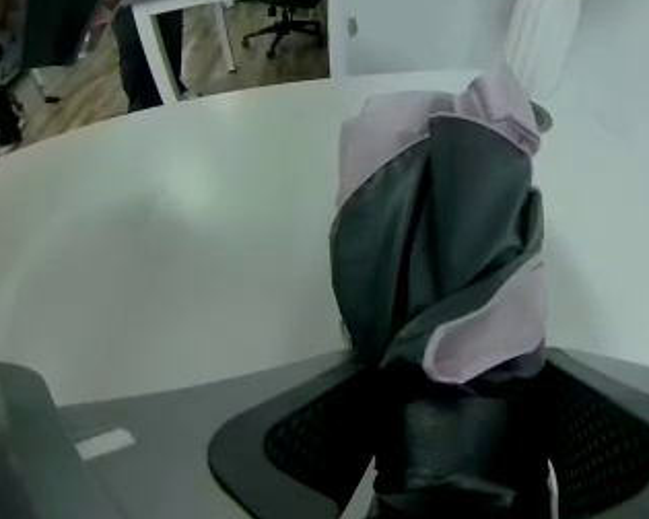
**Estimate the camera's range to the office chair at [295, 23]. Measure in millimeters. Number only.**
2056

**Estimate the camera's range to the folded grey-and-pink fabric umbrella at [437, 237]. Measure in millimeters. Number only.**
93

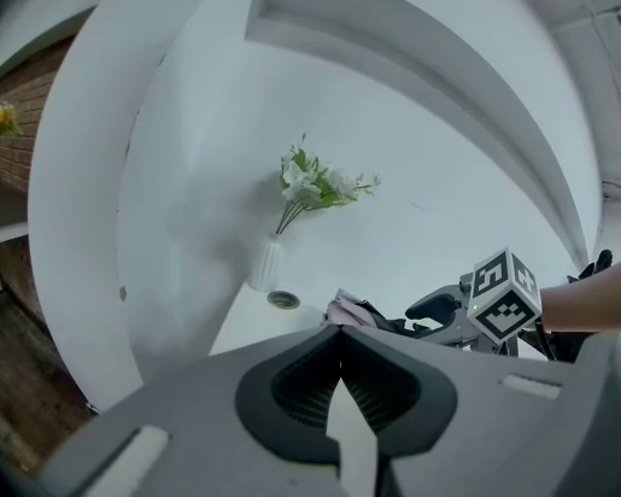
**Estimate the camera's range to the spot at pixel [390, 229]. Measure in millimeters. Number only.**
447

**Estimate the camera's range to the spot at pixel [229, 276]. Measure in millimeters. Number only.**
440

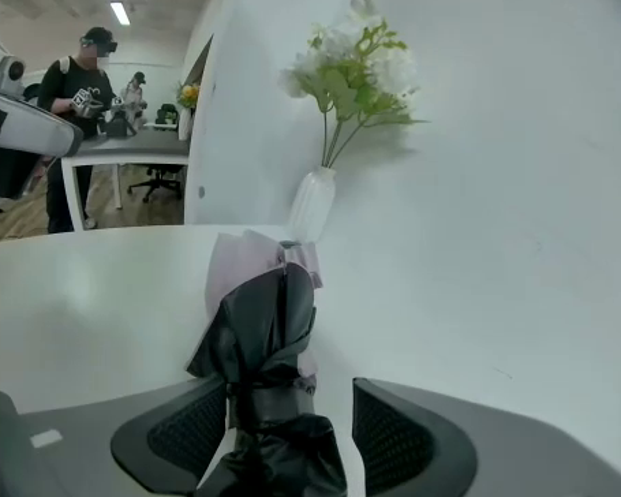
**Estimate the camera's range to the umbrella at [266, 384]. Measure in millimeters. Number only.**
88

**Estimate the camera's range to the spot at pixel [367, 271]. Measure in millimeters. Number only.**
317

